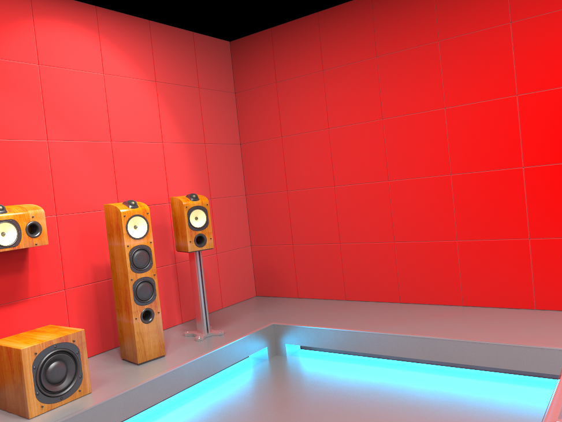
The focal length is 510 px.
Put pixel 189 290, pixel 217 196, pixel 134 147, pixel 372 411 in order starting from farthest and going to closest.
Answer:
1. pixel 217 196
2. pixel 189 290
3. pixel 134 147
4. pixel 372 411

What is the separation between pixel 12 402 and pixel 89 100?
2043 mm

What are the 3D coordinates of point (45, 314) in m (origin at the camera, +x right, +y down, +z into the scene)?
(-1.52, 0.67, 3.30)

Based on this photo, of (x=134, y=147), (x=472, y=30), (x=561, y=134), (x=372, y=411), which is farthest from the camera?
(x=134, y=147)

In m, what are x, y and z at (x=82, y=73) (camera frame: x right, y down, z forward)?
(-1.41, -0.98, 3.62)

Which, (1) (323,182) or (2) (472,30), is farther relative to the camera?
(1) (323,182)

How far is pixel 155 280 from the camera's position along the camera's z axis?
11.0 feet

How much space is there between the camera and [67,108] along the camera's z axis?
3508 millimetres

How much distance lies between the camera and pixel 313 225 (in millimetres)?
4602

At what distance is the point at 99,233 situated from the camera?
3660 millimetres

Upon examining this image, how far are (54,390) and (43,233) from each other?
0.93m

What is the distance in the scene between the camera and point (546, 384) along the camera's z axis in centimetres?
296

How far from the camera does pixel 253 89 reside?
4.85 metres

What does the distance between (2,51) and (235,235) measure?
246cm

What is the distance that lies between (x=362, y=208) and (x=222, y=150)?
143cm

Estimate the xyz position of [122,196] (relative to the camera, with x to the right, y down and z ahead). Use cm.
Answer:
(-119, -11, 384)

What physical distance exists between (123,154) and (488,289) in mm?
2898

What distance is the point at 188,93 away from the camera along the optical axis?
4460 mm

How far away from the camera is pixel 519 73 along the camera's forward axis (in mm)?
3525

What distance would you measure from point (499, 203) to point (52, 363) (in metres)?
3.06

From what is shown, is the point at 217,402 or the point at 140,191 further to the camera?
the point at 140,191

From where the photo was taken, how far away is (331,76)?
4359 mm

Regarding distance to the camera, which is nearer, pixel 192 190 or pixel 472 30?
pixel 472 30
